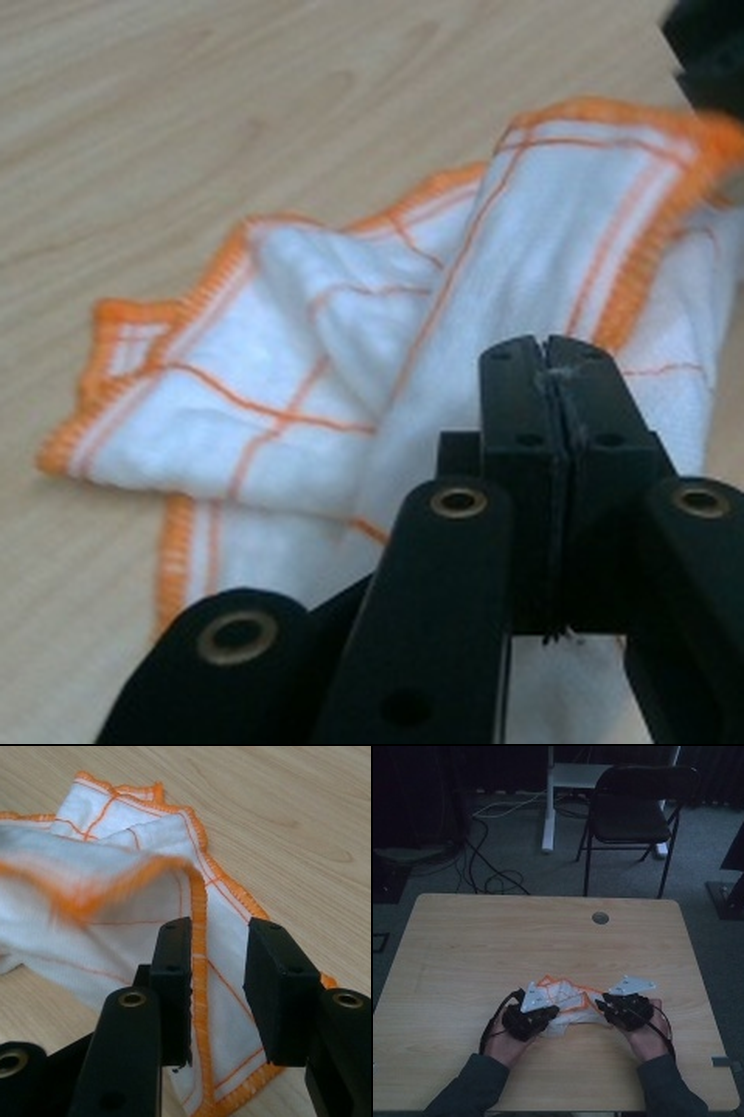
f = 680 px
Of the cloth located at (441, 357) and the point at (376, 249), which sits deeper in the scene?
the point at (376, 249)
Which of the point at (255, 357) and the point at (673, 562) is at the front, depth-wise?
the point at (673, 562)
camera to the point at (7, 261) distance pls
22.0 centimeters
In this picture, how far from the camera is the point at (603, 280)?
11.3 centimeters
